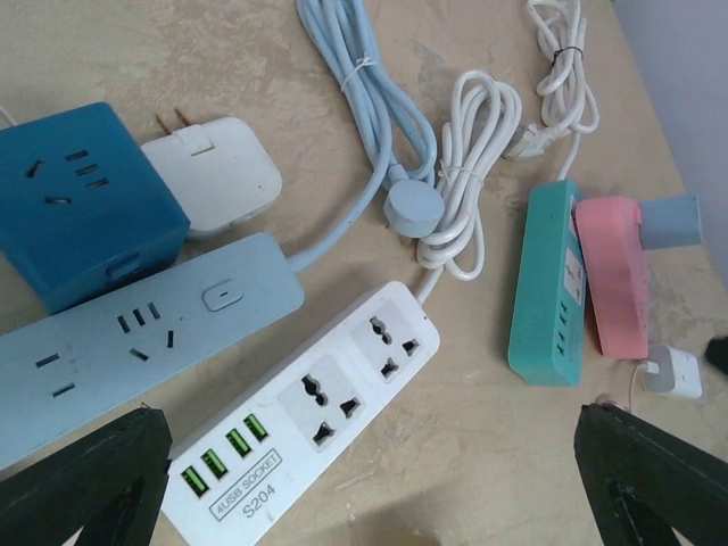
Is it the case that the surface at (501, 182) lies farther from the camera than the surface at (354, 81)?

yes

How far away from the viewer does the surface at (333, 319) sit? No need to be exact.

25 cm

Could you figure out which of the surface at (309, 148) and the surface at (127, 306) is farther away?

the surface at (309, 148)

